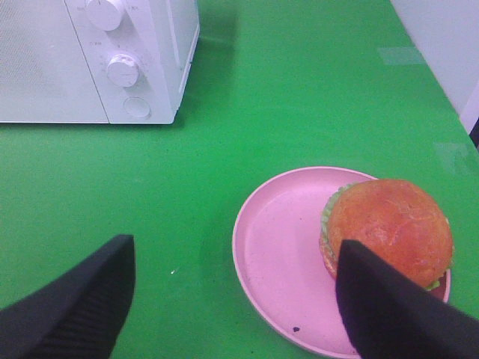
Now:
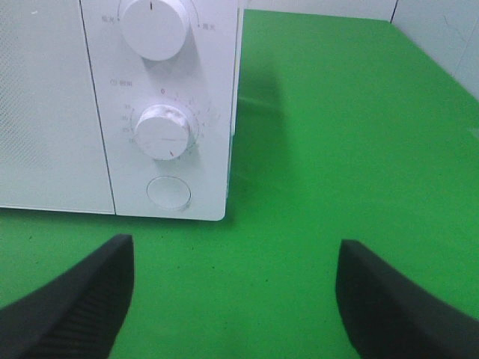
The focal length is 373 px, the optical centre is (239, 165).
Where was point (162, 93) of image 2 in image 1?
[119, 47]
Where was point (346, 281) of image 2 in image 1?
on the gripper
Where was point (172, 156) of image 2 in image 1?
[130, 84]
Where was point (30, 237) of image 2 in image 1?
[62, 138]
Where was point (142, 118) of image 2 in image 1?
[109, 63]
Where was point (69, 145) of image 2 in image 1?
[73, 81]
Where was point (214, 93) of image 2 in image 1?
[148, 45]
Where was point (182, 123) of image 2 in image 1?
[131, 64]
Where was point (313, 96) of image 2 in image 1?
[263, 30]
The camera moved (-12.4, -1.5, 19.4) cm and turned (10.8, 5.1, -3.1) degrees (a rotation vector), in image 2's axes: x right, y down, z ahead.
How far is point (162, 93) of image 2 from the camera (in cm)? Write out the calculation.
In image 1: (119, 47)
Lens distortion: small
Corrected for the turn = (119, 47) rotated by (-10.8, -5.1, 3.1) degrees = (92, 111)
Shift in x = 92 − 162 = -70 px
Pixels from centre = 92 − 239 = -147 px
Depth = (focal length × move right − pixels from centre × move ahead) ÷ shift = (373 × (-12.4) − (-147) × 19.4) ÷ (-70) = (-4625.2 − (-2851.8)) ÷ (-70) = -1773.4 ÷ (-70) = 25.3 cm
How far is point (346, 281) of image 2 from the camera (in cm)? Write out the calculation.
In image 1: it moves with the camera, so can't triangulate
Estimated depth ≈ 11.6 cm
